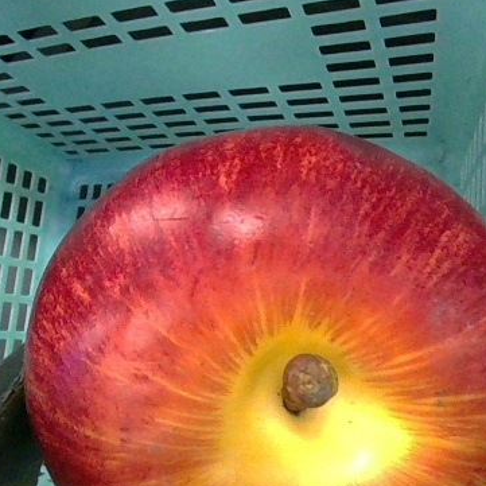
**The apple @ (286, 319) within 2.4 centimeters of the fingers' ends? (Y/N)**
N

